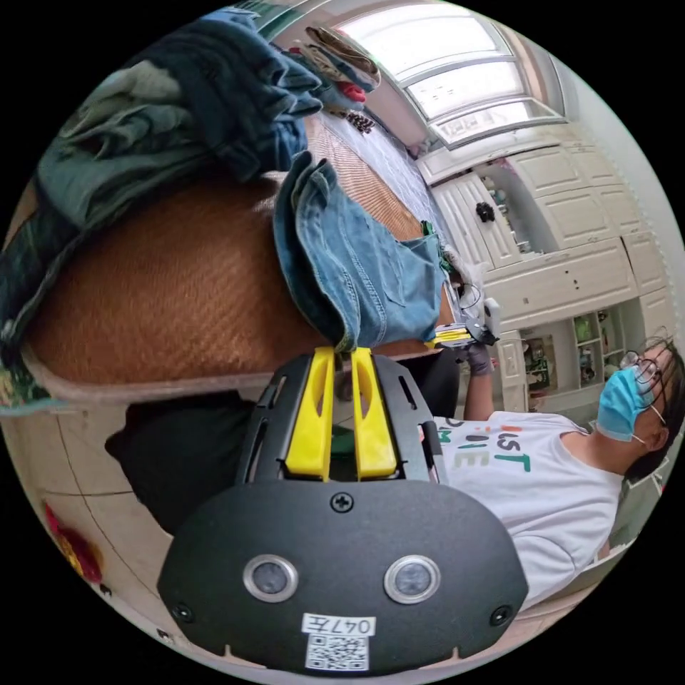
(1) Depth to the point at (509, 319), please. I need it in cm. Answer in JSON.
Solution: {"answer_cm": 190}
(2) How far apart, point to point, are the point at (495, 240) and the point at (206, 231) (cm)? Answer in JSON.
Solution: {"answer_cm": 295}
(3) Camera distance of the point at (215, 210) (cm)? Answer in JSON.
Solution: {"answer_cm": 20}
(4) How much farther away does the point at (467, 204) sit than the point at (206, 231) (cm)? Answer in JSON.
Solution: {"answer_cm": 184}
(5) Distance from camera: which is greater, the point at (495, 240) or the point at (231, 357)? Answer in JSON.
Solution: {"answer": "point at (495, 240)"}
(6) distance camera the point at (417, 183)
I need it in cm. Answer in JSON.
Solution: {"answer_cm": 190}
